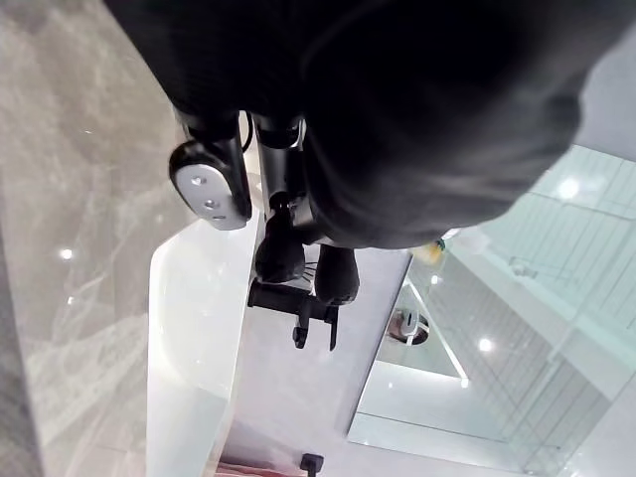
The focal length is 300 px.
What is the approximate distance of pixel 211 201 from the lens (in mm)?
97

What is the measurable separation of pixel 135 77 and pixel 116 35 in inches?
0.65

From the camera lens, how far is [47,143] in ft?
0.275

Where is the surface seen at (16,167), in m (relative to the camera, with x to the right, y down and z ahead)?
(-0.081, -0.021, 0.076)

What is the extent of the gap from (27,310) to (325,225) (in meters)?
0.092

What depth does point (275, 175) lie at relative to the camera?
109mm

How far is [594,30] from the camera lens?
0.039 metres

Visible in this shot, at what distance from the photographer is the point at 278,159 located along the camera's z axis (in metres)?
0.105

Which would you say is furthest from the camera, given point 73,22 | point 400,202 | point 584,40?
point 73,22

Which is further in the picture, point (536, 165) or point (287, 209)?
point (287, 209)

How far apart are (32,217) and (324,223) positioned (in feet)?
0.271

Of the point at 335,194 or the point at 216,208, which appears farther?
the point at 216,208

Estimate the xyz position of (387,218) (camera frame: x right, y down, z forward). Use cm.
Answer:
(1.3, -0.7, 6.5)

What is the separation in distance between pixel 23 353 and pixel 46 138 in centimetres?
6.4

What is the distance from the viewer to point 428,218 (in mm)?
64

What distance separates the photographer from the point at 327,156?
0.199 feet

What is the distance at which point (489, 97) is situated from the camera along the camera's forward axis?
44 millimetres

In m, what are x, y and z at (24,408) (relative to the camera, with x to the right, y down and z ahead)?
(-0.097, 0.051, 0.093)

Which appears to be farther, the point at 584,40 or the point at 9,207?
the point at 9,207

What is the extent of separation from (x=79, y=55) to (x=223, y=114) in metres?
0.055

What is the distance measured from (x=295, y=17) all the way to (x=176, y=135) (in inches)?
5.34

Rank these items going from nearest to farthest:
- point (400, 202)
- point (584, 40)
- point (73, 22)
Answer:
point (584, 40) → point (400, 202) → point (73, 22)

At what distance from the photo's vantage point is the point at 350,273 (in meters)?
0.103
